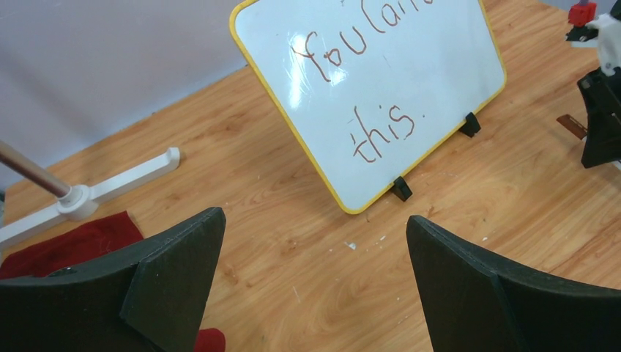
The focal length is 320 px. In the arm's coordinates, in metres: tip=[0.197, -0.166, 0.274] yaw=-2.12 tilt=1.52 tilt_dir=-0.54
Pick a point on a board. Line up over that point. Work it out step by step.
Board: pixel (378, 70)
Where the gripper would land: (359, 334)
Error right in the image ≈ 0.053 m
Error up in the image ≈ 0.276 m
Image right, in the arm's axes = (cos(yaw), sin(yaw)) = (cos(-2.12), sin(-2.12)) = (-0.522, -0.853)
Image up, in the arm's axes = (-sin(yaw), cos(yaw)) = (0.853, -0.522)
Move = error right × image right + error up × image up = 0.053 × (-0.522, -0.853) + 0.276 × (0.853, -0.522) = (0.208, -0.189) m
Goal = tip + move = (0.197, -0.166) + (0.208, -0.189) = (0.405, -0.355) m
Length of the move = √(0.208² + (-0.189)²) = 0.281 m
Lined up before the move (within 0.02 m)? 0.281 ≥ 0.02, so no
